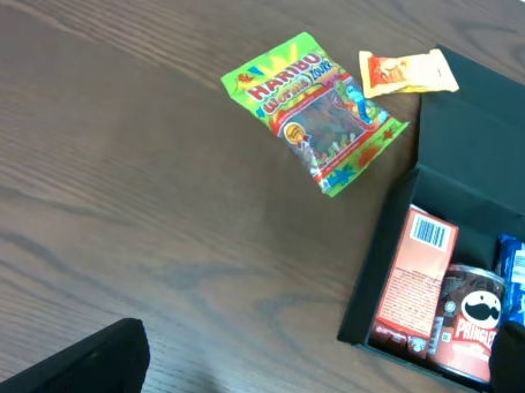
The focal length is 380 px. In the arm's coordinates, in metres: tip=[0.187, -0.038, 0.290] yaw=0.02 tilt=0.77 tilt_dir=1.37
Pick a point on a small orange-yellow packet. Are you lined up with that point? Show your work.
Small orange-yellow packet: at (407, 73)
Spot straight below the gripper: (253, 324)
Error right in the picture ≈ 0.172 m
Error up in the picture ≈ 0.302 m
Picture right, in the arm's axes = (cos(yaw), sin(yaw)) = (cos(0.02), sin(0.02)) = (1.000, 0.020)
Picture up, in the arm's axes = (-sin(yaw), cos(yaw)) = (-0.020, 1.000)
Move = error right · picture right + error up · picture up = 0.172 · (1.000, 0.020) + 0.302 · (-0.020, 1.000) = (0.166, 0.305) m
Goal = tip + move = (0.187, -0.038) + (0.166, 0.305) = (0.353, 0.267) m
Distance to move = √(0.166² + 0.305²) = 0.347 m
Lined up (within 0.02 m)? 0.347 ≥ 0.02, so no
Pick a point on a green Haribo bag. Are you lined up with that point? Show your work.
Green Haribo bag: at (314, 110)
Spot straight below the gripper: (253, 324)
Error right in the picture ≈ 0.055 m
Error up in the picture ≈ 0.236 m
Picture right, in the arm's axes = (cos(yaw), sin(yaw)) = (cos(0.02), sin(0.02)) = (1.000, 0.020)
Picture up, in the arm's axes = (-sin(yaw), cos(yaw)) = (-0.020, 1.000)
Move = error right · picture right + error up · picture up = 0.055 · (1.000, 0.020) + 0.236 · (-0.020, 1.000) = (0.050, 0.237) m
Goal = tip + move = (0.187, -0.038) + (0.050, 0.237) = (0.237, 0.199) m
Distance to move = √(0.050² + 0.237²) = 0.242 m
Lined up (within 0.02 m)? 0.242 ≥ 0.02, so no
